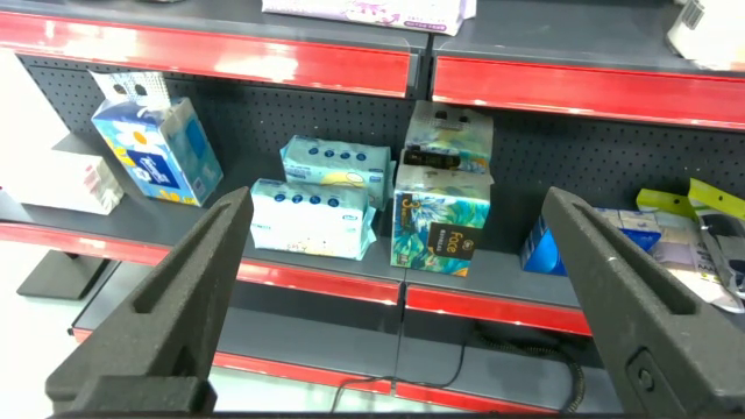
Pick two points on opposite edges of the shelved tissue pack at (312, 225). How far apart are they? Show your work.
Real span ≈ 11.5 cm
Opposite edges: (310, 253), (316, 186)
Apparent span = √((316 − 310)² + (253 − 186)²) = 67 px
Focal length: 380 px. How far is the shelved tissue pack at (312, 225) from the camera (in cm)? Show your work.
Depth = focal length × real span ÷ apparent span = 380 × 11.5 ÷ 67 = 65.2 cm
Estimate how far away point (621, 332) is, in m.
0.093
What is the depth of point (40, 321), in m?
1.347
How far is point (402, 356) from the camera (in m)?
0.919
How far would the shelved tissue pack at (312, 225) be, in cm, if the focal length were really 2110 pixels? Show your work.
Depth = focal length × real span ÷ apparent span = 2110 × 11.5 ÷ 67 = 362.2 cm
